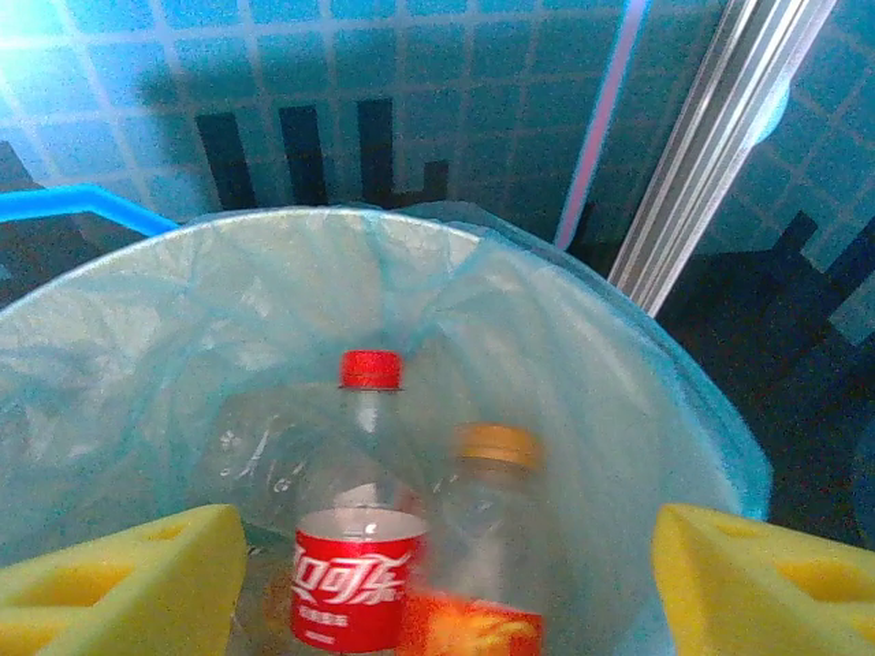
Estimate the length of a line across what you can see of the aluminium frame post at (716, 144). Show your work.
Actual size ≈ 5.1 cm
Endpoints: (676, 124), (745, 159)
Apparent size = √((745 − 676)² + (159 − 124)²) = 77 px
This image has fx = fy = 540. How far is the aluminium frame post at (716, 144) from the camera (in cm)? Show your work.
Distance from the camera = focal length × actual size ÷ apparent size = 540 × 5.1 ÷ 77 = 35.8 cm
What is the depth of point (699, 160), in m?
0.36
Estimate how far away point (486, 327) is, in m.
0.24
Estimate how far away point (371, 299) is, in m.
0.24
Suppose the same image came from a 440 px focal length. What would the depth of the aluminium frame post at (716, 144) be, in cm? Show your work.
Distance from the camera = focal length × actual size ÷ apparent size = 440 × 5.1 ÷ 77 = 29.1 cm
